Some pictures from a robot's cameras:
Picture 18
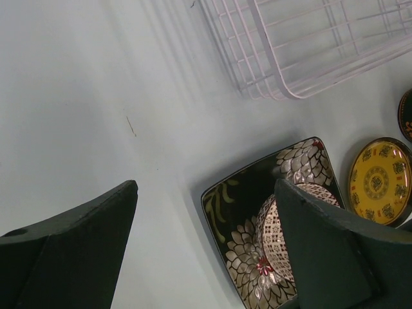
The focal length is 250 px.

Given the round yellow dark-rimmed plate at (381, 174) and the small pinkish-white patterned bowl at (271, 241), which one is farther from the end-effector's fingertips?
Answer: the round yellow dark-rimmed plate
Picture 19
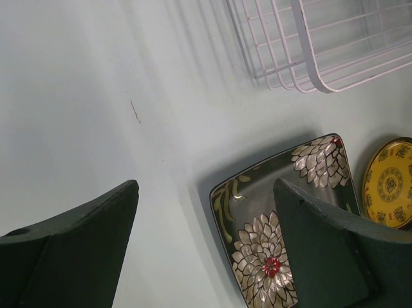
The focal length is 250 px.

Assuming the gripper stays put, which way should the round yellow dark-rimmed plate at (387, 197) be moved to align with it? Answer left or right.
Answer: left
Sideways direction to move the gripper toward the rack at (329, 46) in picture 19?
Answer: right
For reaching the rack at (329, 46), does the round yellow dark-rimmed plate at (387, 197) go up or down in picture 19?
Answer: up
